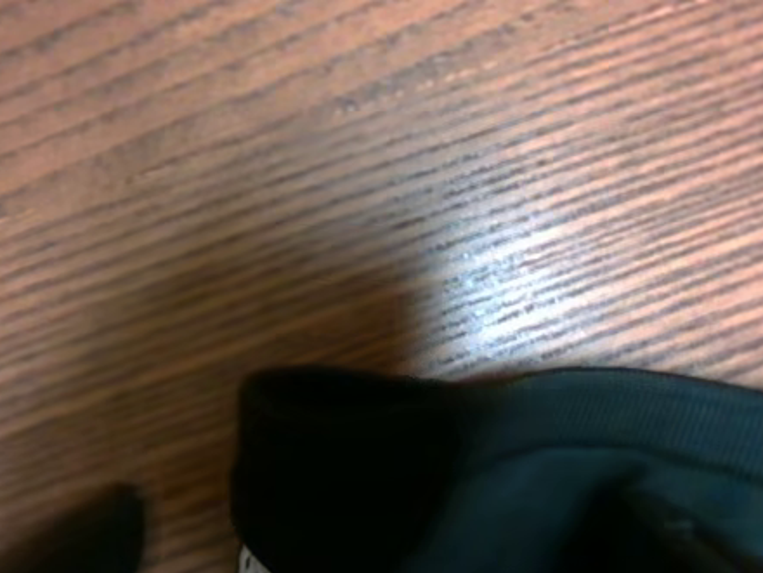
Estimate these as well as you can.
**Question:** The black fabric at 423,488 sideways from the fingers: how far?
**Answer:** right: 0.7 cm

